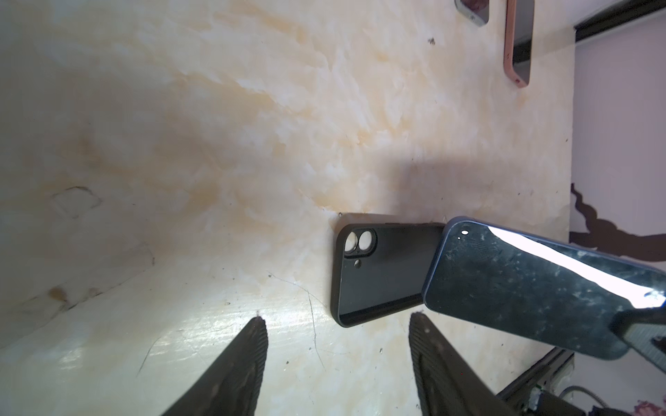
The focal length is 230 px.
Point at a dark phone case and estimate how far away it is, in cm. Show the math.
Pixel: (378, 289)
Opposite edges: (387, 223), (387, 314)
Apparent size = 314 - 223 = 91 px
Physical size ≈ 7.7 cm
Depth = focal length × physical size / apparent size = 230 × 7.7 / 91 = 19.5 cm
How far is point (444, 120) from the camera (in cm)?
26.1
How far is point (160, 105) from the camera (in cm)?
11.9
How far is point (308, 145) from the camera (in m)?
0.167
